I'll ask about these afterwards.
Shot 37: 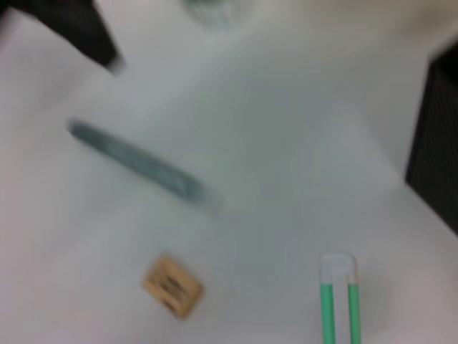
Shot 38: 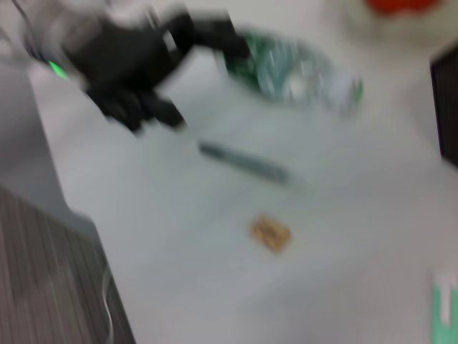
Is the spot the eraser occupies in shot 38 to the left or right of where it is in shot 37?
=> Right.
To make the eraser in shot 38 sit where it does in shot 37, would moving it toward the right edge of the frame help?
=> No.
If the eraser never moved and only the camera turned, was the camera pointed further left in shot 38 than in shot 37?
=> Yes.
